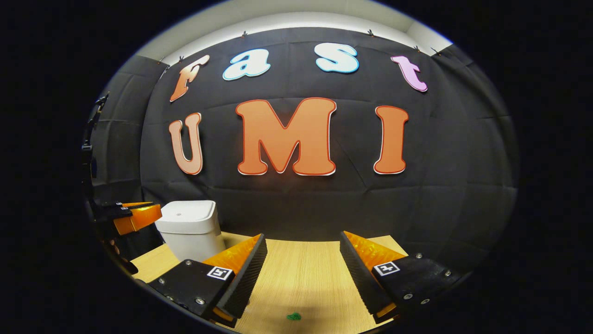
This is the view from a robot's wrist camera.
**Need depth of the surface at (223, 202) from the camera.**
Looking through the camera, the surface at (223, 202) is about 57.5 cm away.

**Please tell me whether the surface at (177, 230) or the surface at (411, 112) is farther from the camera.**
Comparing how far the surface at (177, 230) and the surface at (411, 112) are from the camera, the farther is the surface at (411, 112).

**Please tell me the depth of the surface at (270, 268) as seen from the camera.**
Relative to the camera, the surface at (270, 268) sits at a depth of 40.8 cm.

